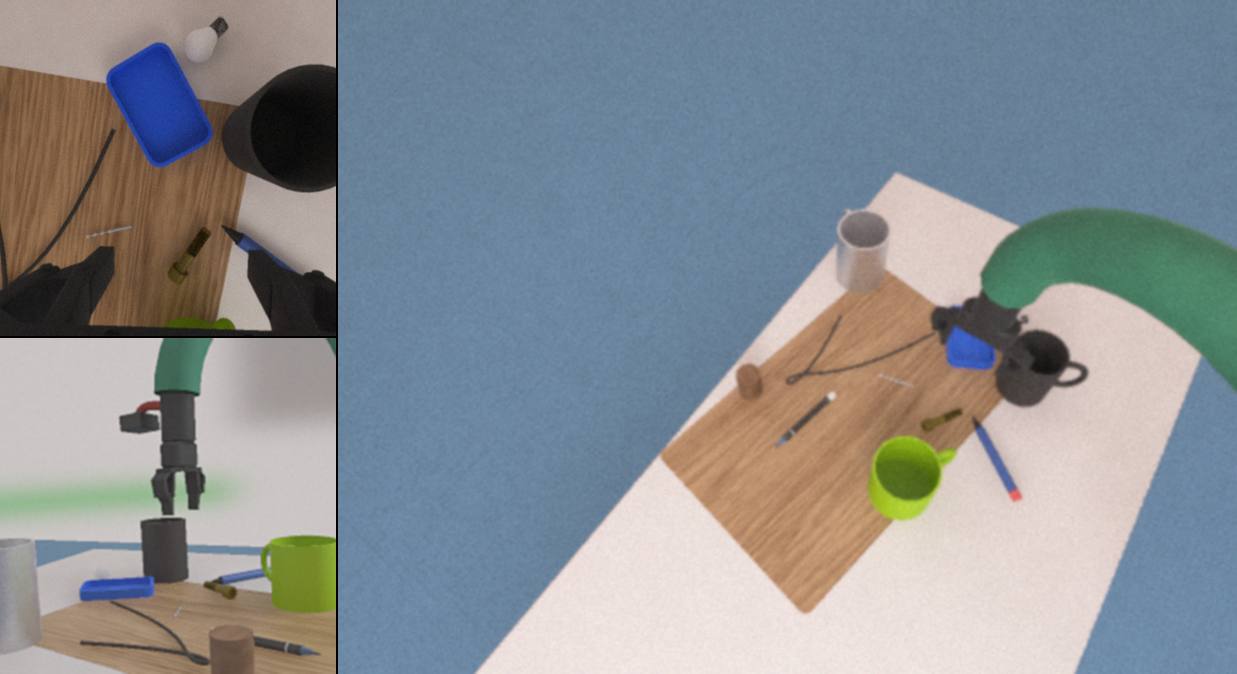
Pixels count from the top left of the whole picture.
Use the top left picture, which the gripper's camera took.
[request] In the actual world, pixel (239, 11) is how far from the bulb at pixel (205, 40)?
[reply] 2.2in
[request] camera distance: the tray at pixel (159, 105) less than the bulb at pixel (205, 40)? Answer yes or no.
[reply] no
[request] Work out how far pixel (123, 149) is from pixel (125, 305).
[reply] 6.8in
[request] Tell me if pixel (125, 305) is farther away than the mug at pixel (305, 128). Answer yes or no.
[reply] yes
